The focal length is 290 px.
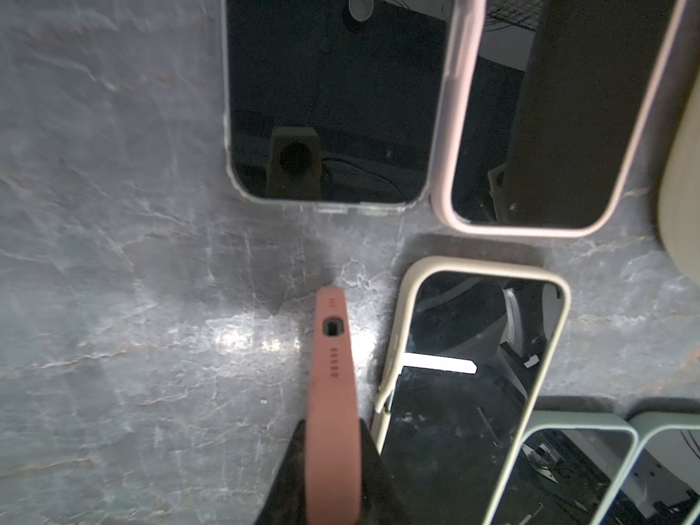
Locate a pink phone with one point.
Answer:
[332, 399]

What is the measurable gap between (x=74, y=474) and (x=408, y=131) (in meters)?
0.204

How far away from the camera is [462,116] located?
0.103m

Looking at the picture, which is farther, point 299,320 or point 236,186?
point 299,320

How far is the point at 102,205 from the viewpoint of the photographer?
99 millimetres

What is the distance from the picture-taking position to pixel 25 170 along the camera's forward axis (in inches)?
3.61

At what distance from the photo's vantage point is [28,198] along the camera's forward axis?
94 mm

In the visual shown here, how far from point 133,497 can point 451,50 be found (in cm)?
22.8

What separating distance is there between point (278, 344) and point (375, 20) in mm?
118

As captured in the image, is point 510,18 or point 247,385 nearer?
point 510,18

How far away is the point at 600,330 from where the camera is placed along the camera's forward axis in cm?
16.0

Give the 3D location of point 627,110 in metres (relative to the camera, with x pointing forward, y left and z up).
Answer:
(0.115, -0.101, 0.052)

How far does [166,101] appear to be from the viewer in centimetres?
9.4

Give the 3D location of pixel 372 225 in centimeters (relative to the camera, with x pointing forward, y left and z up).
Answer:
(12.0, -0.9, 1.4)

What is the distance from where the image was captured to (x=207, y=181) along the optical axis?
0.103m

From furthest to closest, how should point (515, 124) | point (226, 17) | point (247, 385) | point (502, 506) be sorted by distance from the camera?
point (502, 506) > point (247, 385) > point (515, 124) > point (226, 17)

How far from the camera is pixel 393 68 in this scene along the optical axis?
99mm

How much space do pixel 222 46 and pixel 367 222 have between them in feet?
0.240
